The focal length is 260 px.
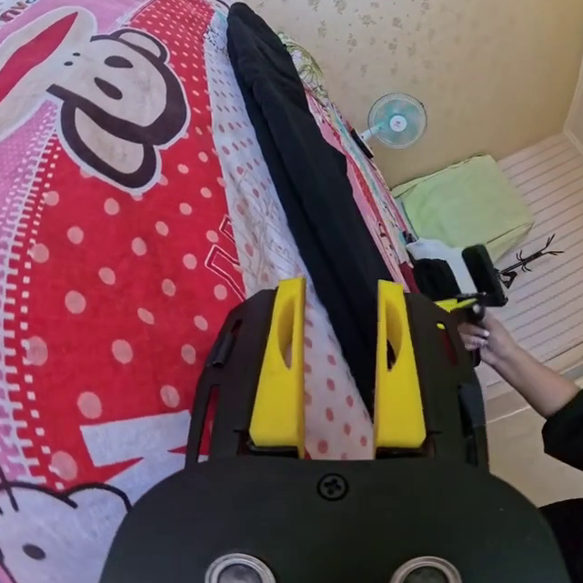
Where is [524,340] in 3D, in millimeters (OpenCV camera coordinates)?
(2166, 487, 1738)

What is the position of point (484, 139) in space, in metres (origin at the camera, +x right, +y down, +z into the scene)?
(1.686, -1.426, 1.651)

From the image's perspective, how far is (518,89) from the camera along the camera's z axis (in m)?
1.100

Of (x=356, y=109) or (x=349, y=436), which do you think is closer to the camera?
(x=349, y=436)

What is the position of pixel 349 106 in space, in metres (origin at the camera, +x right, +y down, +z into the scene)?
(0.310, -1.160, 1.342)

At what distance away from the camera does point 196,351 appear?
10.5 cm

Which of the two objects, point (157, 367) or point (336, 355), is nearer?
point (157, 367)

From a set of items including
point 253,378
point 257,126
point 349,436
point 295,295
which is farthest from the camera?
point 257,126

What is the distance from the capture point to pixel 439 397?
0.064 meters

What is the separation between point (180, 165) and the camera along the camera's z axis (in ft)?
0.472

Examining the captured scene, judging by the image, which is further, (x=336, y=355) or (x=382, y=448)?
(x=336, y=355)

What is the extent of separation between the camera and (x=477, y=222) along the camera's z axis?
1808 mm

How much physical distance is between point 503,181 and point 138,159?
8.919ft

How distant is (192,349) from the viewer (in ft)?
0.340

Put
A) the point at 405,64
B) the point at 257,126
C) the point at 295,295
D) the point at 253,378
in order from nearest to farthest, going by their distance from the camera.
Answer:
1. the point at 253,378
2. the point at 295,295
3. the point at 257,126
4. the point at 405,64

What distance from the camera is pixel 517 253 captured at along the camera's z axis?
1.778 m

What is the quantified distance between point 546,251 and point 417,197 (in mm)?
1404

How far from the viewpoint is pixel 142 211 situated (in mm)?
113

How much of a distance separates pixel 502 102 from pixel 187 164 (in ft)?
8.181

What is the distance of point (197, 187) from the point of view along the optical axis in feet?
0.488

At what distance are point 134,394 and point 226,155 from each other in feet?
0.588

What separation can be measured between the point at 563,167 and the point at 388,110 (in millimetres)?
2306

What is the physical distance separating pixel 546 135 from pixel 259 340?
3.421 meters
